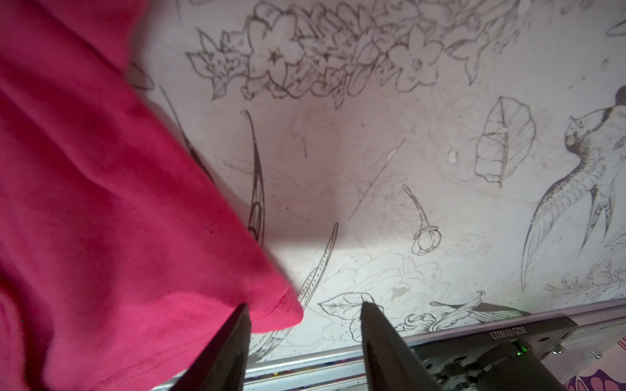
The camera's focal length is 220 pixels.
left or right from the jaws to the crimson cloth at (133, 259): left
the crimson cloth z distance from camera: 3 inches
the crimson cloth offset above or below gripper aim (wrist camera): up: 1 inch
